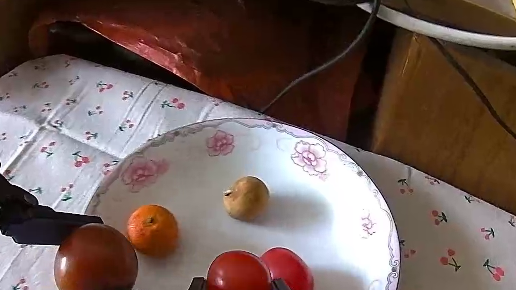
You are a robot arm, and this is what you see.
is the brown fruit @ column 247, row 198 down or up from the bright red tomato @ column 239, row 283 in the photo? one word answer
up

When the bright red tomato @ column 239, row 283 is the comparison point, does the brown fruit @ column 247, row 198 sit closer to the camera or farther from it?
farther

Is the brown fruit @ column 247, row 198 narrower than 1 cm or not?
no

